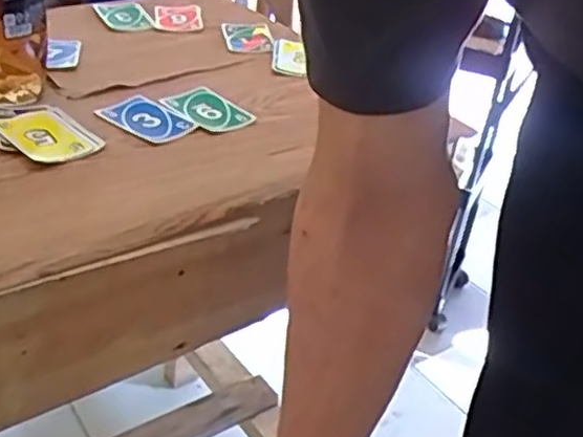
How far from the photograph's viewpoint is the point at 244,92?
71.9 cm

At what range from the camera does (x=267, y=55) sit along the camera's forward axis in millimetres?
797

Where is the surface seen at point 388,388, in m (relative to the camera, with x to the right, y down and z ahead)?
(0.056, 0.098, 0.430)

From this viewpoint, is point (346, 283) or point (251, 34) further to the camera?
point (251, 34)

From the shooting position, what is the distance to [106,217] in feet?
1.68

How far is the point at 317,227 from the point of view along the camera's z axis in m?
0.37

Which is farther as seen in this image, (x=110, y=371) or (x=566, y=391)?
(x=566, y=391)

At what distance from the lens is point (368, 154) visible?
13.44 inches

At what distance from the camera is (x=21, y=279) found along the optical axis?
45.0 centimetres

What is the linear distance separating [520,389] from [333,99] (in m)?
0.42

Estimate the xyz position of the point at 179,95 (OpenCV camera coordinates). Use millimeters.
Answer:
(-108, -119, 696)

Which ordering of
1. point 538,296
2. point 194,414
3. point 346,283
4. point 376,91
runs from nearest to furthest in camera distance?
point 376,91 → point 346,283 → point 538,296 → point 194,414

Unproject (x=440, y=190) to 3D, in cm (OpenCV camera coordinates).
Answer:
(7.4, -1.4, 36.7)

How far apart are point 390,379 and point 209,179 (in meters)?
0.23

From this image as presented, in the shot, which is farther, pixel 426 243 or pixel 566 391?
pixel 566 391

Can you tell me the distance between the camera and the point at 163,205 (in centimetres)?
53.4

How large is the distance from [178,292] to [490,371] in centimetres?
30.2

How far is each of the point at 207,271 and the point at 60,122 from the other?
19.2cm

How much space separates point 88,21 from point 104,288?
0.47 meters

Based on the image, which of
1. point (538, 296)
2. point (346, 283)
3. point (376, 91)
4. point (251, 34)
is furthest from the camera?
point (251, 34)

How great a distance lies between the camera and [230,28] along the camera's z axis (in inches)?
33.93

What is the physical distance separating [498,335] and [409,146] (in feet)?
1.18

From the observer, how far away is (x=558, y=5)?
1.520 feet
